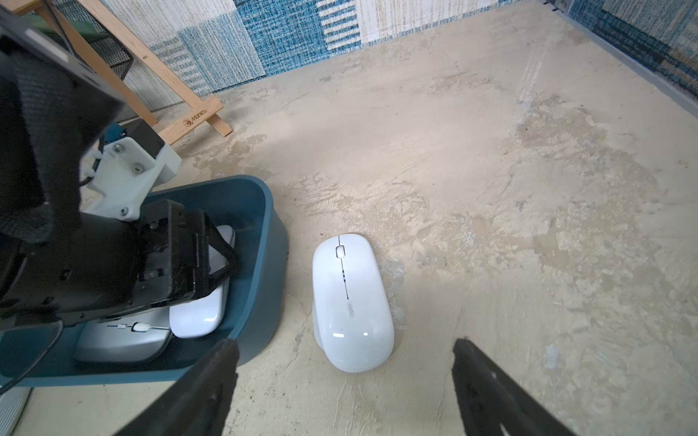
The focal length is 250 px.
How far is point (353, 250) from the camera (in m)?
0.222
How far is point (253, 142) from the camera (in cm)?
39.0
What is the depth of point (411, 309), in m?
0.206
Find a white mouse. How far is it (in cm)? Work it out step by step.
Position in the image: (352, 320)
Endpoints: (312, 314), (385, 294)
Span in the image = √((385 − 312)² + (314 − 294)²) = 76 px
Real span ≈ 6.0 cm
Depth = focal length × real span / span in the image = 250 × 6.0 / 76 = 19.7 cm
